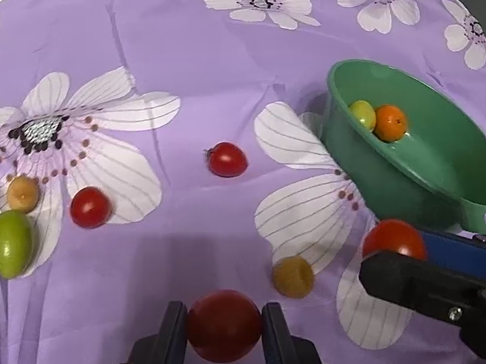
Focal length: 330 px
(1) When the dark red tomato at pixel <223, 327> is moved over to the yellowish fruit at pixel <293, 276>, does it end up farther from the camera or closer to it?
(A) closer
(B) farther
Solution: B
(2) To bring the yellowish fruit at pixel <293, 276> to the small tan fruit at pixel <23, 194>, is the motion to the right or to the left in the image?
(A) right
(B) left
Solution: B
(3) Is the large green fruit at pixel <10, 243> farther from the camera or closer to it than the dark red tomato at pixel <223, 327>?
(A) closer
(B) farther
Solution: B
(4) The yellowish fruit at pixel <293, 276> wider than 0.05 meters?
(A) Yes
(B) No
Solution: B
